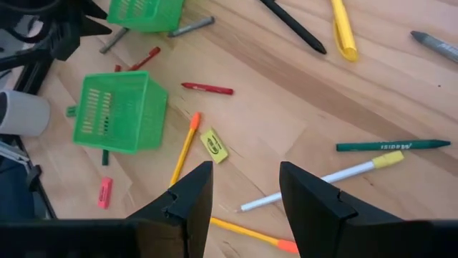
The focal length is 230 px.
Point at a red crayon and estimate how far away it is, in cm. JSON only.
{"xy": [207, 89], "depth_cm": 32.4}
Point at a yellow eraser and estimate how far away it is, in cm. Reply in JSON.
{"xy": [213, 145], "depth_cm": 30.6}
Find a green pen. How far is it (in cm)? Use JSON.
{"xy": [393, 145], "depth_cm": 21.4}
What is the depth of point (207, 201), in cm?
8.8
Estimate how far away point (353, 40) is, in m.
0.240
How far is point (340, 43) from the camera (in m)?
0.252
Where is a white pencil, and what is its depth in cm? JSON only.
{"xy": [348, 173], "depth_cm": 22.9}
